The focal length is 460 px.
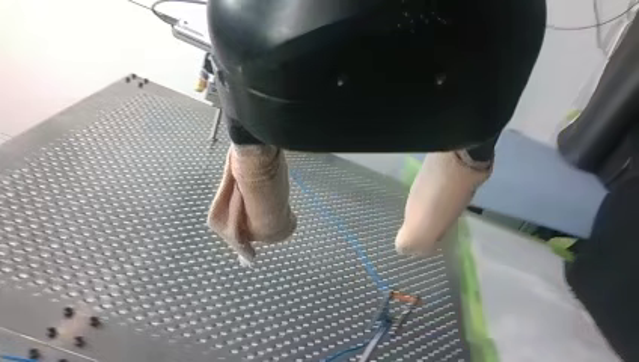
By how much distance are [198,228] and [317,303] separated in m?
0.220

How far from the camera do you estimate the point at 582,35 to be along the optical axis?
1.543 metres

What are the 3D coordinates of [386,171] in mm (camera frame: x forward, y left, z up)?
(1159, -157, 61)

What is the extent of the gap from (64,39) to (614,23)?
1833 millimetres

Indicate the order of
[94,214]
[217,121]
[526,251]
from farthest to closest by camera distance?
1. [526,251]
2. [217,121]
3. [94,214]

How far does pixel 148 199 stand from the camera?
2.388 feet

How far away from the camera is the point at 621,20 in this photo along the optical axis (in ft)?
4.984

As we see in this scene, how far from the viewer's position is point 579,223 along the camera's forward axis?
1.183 m

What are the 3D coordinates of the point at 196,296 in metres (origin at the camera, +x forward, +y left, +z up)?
(0.604, 0.169, -0.133)

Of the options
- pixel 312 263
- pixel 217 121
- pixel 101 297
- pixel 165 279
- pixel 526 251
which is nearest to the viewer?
pixel 101 297

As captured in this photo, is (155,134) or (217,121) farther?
(217,121)

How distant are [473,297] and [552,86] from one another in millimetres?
1120

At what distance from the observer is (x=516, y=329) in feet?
2.620

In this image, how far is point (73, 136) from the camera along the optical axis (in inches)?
31.27

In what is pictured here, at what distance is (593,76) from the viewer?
1.610m

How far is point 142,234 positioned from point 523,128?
1475mm

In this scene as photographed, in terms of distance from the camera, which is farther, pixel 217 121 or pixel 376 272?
pixel 217 121

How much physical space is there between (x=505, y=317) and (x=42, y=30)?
162.7cm

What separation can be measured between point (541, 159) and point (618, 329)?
2.290ft

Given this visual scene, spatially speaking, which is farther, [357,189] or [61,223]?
[357,189]

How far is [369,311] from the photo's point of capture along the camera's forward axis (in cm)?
70.0

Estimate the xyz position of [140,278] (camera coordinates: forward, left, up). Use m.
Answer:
(0.596, 0.238, -0.108)

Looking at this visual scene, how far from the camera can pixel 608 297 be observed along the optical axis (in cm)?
93.9
